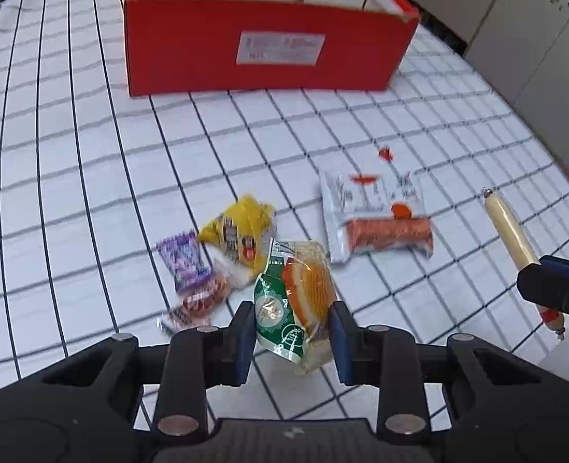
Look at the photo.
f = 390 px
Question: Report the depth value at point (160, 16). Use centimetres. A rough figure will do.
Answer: 26

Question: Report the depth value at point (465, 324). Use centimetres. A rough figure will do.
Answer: 27

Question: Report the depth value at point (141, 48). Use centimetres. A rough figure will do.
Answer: 29

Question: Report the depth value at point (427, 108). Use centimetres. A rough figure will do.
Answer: 41

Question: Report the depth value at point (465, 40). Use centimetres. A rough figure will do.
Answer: 184

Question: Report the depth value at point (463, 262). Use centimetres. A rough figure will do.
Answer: 31

